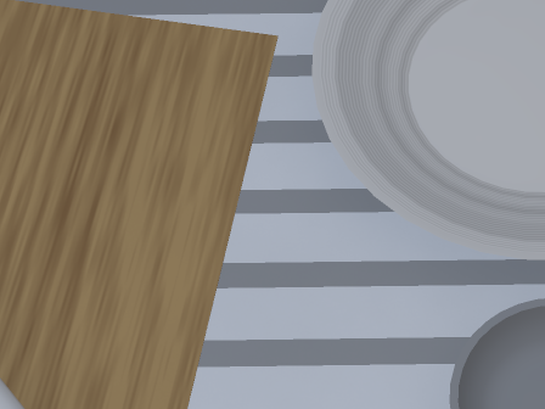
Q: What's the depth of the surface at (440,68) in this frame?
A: 62.5 cm
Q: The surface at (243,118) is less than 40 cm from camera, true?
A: no
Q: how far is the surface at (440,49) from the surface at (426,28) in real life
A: 1.2 cm
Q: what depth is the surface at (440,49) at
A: 63.0 cm
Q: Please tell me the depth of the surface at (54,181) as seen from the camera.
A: 61.1 cm
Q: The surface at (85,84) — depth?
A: 63.4 cm
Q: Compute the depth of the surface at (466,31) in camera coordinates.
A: 63.4 cm
